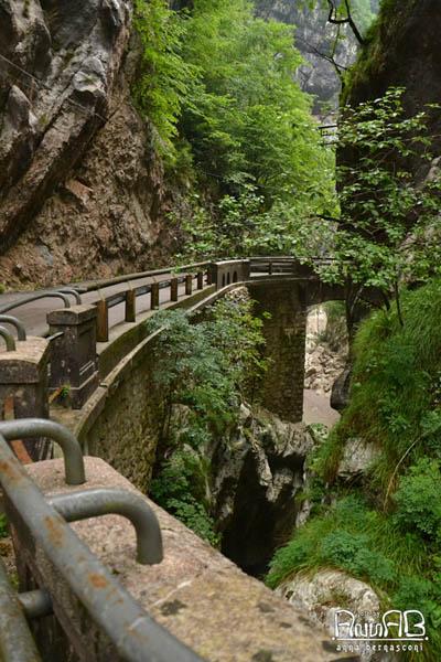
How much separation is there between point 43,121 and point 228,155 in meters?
12.1

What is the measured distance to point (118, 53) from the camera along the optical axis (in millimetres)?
15391

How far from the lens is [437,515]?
5199 millimetres

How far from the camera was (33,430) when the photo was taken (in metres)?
1.53

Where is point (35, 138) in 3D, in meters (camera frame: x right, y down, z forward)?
(-5.10, -5.31, 12.65)

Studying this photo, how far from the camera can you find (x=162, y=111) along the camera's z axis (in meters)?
18.9

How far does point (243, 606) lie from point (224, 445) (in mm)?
9741

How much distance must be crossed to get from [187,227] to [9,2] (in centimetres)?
729

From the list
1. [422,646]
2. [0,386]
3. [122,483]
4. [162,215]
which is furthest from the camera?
[162,215]

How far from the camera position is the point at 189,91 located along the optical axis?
2184 centimetres

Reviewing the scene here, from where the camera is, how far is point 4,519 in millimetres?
3039

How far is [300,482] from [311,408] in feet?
36.8

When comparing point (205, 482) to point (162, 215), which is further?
point (162, 215)

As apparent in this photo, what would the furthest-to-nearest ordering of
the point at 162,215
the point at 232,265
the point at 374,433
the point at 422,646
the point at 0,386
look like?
the point at 162,215
the point at 232,265
the point at 374,433
the point at 422,646
the point at 0,386

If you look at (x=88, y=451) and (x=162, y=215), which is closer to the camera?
(x=88, y=451)

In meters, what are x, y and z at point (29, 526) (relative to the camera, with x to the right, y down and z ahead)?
(-0.38, 0.39, 0.91)

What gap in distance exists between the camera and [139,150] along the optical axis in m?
18.1

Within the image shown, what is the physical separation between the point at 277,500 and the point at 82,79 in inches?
569

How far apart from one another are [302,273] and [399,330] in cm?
1297

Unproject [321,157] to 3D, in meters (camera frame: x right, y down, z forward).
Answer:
(5.35, -9.21, 24.28)

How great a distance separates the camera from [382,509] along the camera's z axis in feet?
20.1

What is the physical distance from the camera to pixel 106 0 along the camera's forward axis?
45.4 feet

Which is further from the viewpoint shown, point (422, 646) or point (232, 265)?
point (232, 265)
